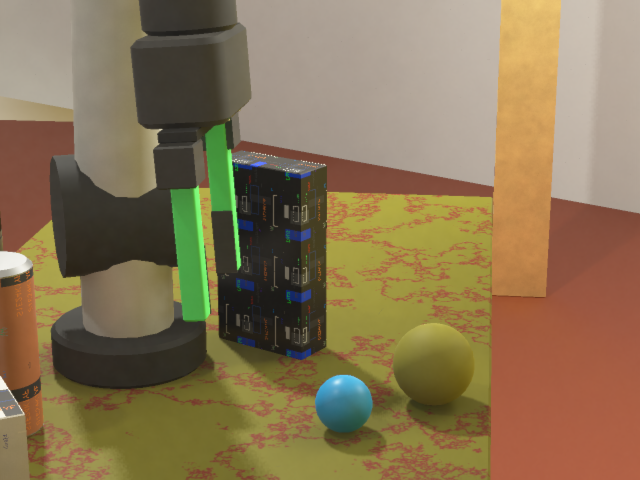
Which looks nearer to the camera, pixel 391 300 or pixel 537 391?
pixel 391 300

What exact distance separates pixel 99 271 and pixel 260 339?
161 millimetres

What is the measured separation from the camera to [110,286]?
3.539ft

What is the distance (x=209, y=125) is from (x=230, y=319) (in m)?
0.47

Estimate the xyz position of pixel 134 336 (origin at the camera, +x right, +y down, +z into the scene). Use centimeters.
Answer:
(-15.1, 7.9, 109.2)

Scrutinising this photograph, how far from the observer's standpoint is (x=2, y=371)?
3.161 ft

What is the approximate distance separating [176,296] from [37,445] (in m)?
0.33

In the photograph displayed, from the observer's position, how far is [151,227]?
1.06m

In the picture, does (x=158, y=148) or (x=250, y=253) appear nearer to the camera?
(x=158, y=148)

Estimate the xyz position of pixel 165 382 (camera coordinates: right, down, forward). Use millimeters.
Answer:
(-126, 116, 1088)

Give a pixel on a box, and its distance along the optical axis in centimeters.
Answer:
(277, 257), 112.3 centimeters

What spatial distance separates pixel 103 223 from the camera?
1.05 meters

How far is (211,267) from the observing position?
1374 millimetres

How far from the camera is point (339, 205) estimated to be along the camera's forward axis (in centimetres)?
159.5

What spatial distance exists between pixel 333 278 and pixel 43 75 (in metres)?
4.71

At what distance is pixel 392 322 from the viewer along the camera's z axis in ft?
4.01

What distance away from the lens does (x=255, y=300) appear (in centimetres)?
114.9

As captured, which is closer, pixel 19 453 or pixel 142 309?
pixel 19 453
